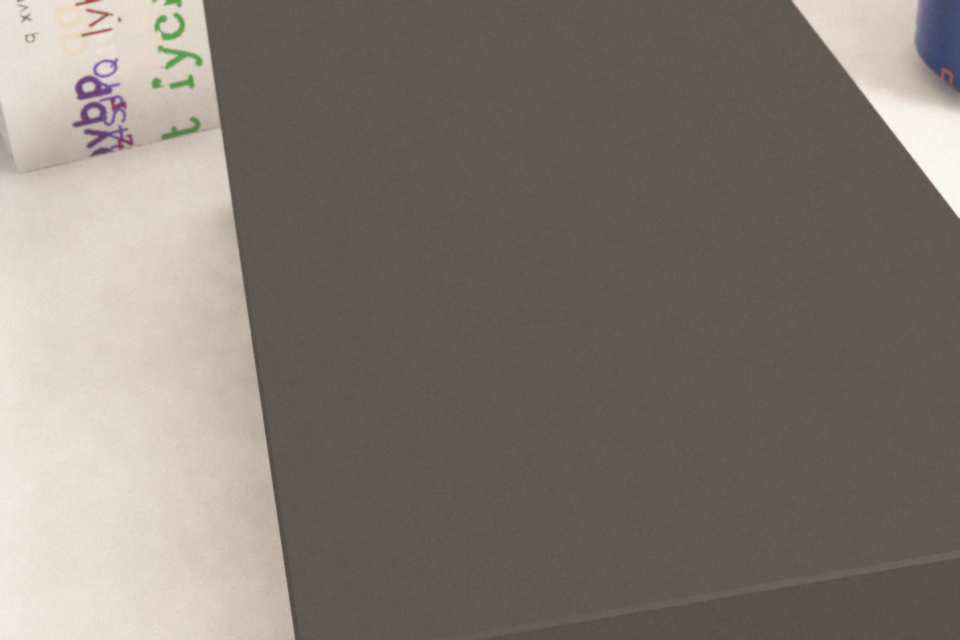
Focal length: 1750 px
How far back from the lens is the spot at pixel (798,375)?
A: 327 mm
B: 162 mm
A
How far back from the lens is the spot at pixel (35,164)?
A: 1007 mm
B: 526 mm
B
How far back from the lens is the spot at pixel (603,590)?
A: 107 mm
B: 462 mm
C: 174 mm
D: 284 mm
D
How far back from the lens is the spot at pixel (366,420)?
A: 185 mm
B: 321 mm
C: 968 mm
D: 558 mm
B
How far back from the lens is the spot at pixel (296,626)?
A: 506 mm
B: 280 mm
B
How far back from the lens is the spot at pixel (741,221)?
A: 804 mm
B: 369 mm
B
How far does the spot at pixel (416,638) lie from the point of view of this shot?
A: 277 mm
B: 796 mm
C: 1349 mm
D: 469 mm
A
